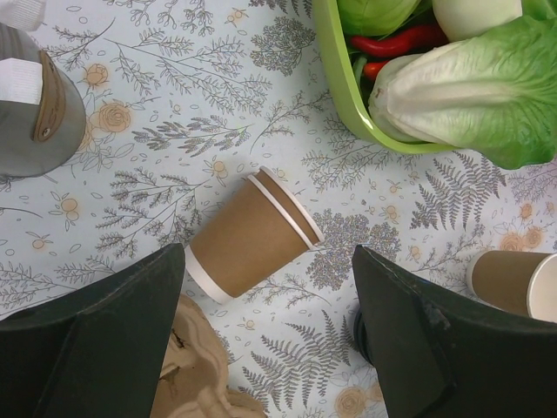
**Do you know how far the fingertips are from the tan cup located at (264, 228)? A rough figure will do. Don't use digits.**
Thirteen centimetres

